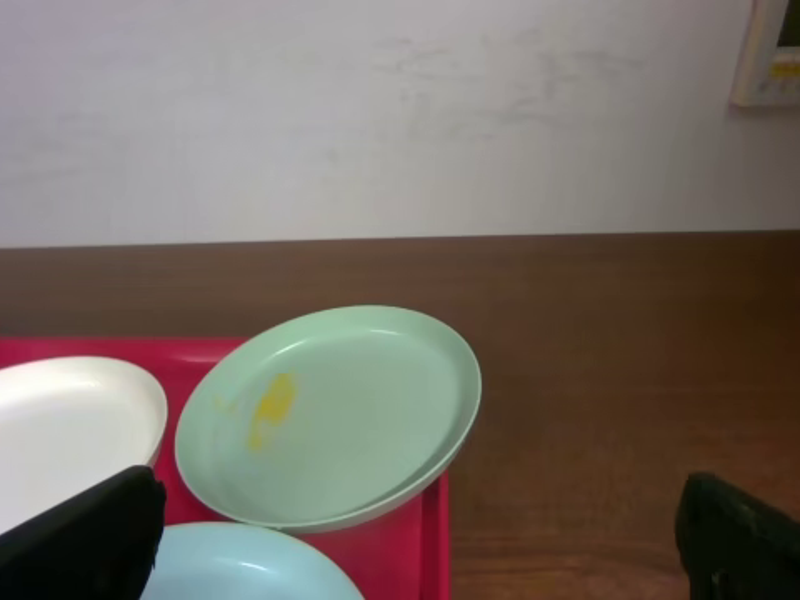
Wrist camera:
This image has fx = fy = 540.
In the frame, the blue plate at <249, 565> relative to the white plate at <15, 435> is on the right.
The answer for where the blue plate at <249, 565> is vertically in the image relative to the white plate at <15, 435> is down.
